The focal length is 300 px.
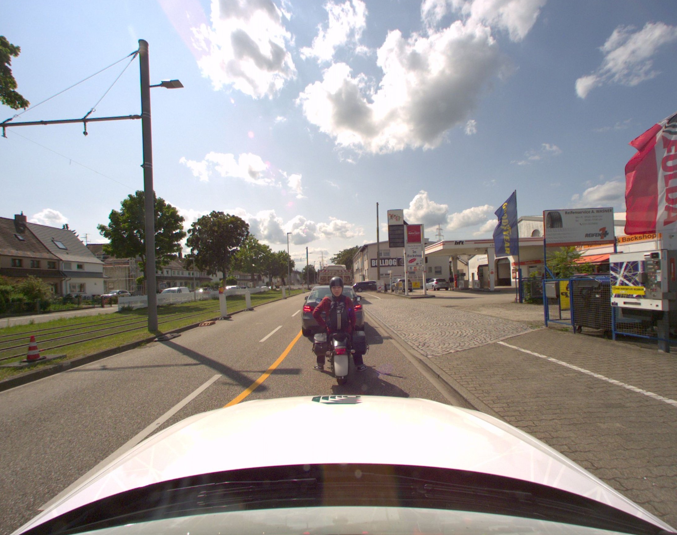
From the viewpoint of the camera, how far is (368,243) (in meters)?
49.8

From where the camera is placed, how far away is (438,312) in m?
13.1

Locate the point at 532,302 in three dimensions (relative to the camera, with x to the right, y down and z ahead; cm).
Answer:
(1034, 186, 1616)

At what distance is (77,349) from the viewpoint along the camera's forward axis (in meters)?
7.44

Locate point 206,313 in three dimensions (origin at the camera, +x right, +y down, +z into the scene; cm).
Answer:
(-784, 269, 1738)

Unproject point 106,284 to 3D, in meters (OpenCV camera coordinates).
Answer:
(-37.47, 2.82, 47.34)

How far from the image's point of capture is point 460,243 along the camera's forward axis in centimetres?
2866

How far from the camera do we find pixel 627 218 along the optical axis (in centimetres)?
939

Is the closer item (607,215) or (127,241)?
(607,215)

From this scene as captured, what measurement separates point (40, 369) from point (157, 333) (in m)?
4.07

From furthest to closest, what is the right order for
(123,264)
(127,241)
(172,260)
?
(123,264) > (172,260) > (127,241)

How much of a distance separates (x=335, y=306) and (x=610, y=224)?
862 cm

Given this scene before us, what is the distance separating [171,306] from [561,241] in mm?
27022

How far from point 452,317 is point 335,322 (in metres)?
7.74

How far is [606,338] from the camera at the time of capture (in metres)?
6.80

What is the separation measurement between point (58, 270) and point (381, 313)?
138 feet

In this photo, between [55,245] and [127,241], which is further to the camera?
[55,245]

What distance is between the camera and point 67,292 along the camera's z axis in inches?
1435

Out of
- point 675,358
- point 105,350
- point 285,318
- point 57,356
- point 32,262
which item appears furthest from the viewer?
point 32,262

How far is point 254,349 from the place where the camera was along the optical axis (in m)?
6.88

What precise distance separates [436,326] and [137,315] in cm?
1793

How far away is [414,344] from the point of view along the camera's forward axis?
699 centimetres

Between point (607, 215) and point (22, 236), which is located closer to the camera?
point (607, 215)
